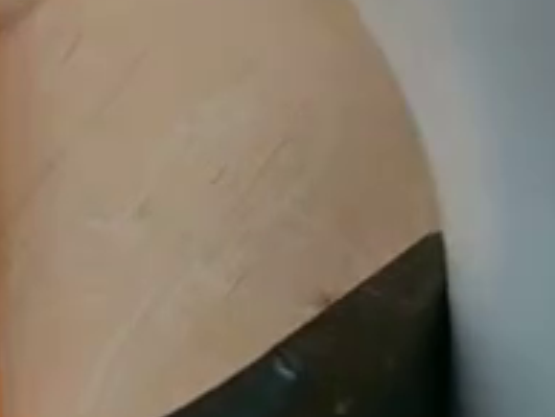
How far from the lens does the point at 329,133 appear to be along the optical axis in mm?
130

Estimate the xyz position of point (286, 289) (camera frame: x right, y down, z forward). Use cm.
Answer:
(0.2, 1.1, 13.2)

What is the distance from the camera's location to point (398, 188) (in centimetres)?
12.9

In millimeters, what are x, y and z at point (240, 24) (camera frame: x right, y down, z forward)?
(-5, -25, 130)

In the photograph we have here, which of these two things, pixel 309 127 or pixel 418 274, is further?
pixel 309 127

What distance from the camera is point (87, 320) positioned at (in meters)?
0.14

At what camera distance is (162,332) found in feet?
0.44

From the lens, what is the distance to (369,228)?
0.13 m

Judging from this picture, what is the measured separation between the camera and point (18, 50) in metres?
0.13

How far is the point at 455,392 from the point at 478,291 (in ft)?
0.03

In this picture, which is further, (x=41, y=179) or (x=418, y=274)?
(x=41, y=179)

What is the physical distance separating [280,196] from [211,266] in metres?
0.01

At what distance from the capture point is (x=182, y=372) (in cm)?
13.4

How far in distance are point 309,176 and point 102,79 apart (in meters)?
0.03

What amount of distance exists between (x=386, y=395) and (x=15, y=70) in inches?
3.23

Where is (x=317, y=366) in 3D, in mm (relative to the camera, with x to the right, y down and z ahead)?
(3, 12, 73)

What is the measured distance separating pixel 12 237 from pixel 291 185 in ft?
0.12

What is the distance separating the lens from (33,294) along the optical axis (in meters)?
0.14

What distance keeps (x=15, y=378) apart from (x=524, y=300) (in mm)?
74

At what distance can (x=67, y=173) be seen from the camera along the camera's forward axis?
13.4cm
